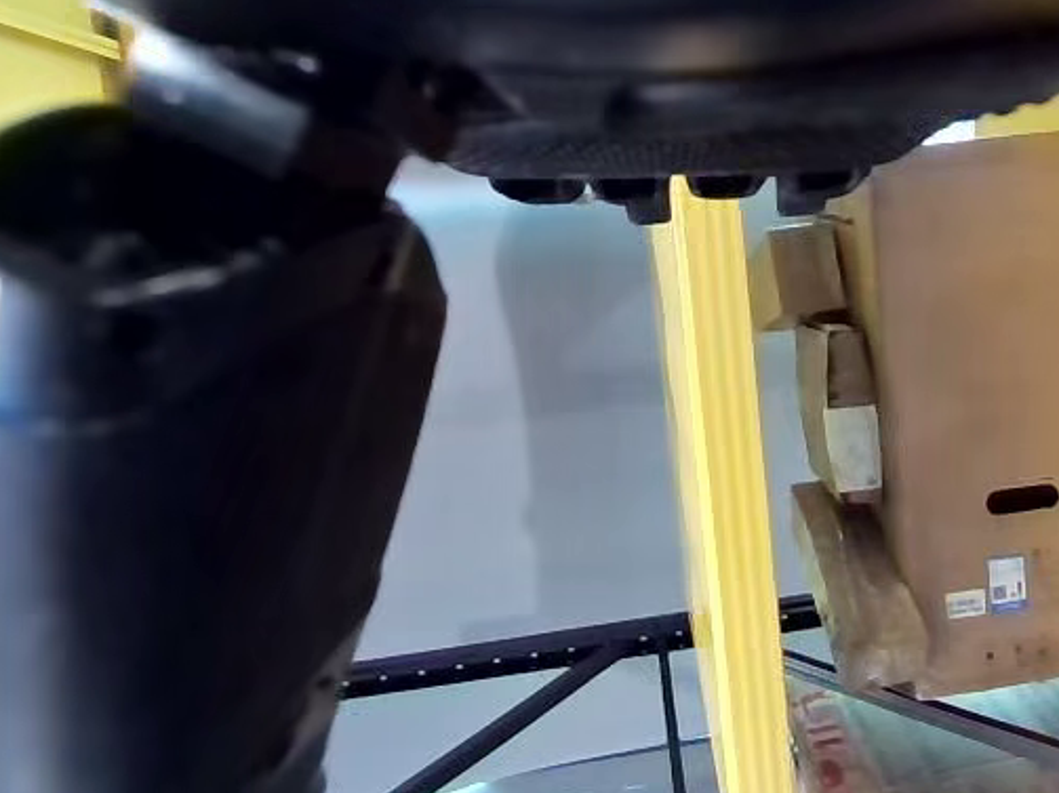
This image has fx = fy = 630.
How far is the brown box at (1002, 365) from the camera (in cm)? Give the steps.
Actual span ≈ 62.8 cm
Edges: (973, 144), (1044, 675)
Span in pixels = √((1044 − 973)² + (675 − 144)²) = 536 px
Distance from the camera = focal length × actual span ÷ span in pixels = 630 × 62.8 ÷ 536 = 73.8 cm
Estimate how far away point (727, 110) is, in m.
0.063
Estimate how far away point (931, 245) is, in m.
0.685
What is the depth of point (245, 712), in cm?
6.2
